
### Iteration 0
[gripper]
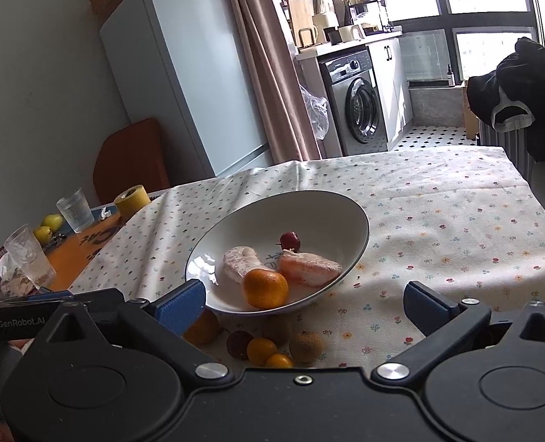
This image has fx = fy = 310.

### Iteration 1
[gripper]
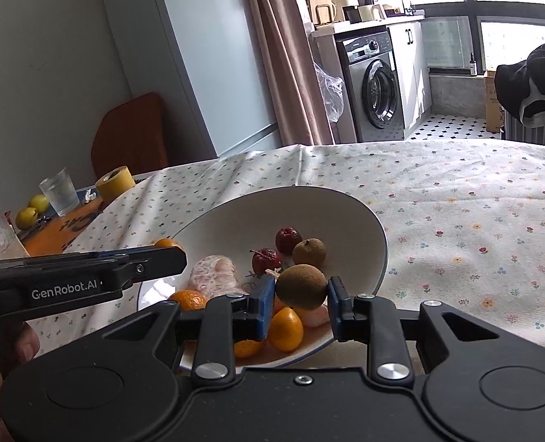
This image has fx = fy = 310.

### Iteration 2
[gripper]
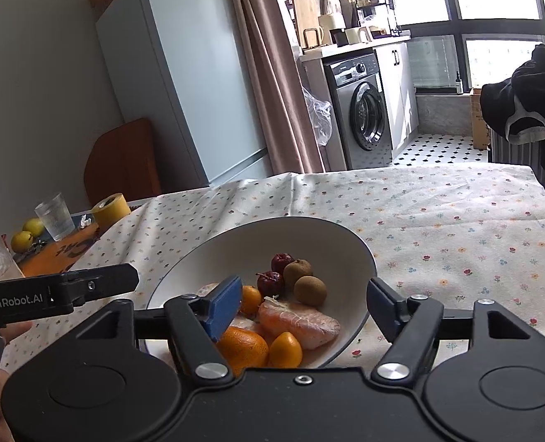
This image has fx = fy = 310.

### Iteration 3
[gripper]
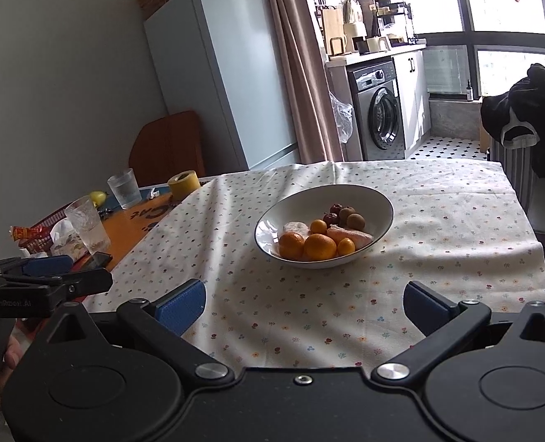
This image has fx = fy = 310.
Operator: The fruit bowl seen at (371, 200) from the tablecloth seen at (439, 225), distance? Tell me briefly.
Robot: 11.4 centimeters
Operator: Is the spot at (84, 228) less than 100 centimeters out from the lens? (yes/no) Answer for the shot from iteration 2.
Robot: Yes
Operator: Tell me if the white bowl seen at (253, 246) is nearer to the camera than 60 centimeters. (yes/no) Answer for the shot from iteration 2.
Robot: Yes
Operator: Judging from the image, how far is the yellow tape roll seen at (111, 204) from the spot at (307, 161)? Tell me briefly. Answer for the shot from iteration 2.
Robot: My estimate is 95.7 centimeters.
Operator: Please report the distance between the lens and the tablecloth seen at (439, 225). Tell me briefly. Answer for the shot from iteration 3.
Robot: Maybe 40.5 centimeters.
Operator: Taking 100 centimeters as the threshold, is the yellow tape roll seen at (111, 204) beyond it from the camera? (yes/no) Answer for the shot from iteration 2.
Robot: No
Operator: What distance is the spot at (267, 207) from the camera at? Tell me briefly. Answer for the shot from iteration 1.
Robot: I'd say 31.1 centimeters.
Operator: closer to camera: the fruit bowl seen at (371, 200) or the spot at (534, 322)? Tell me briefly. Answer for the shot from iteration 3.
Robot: The spot at (534, 322) is closer.
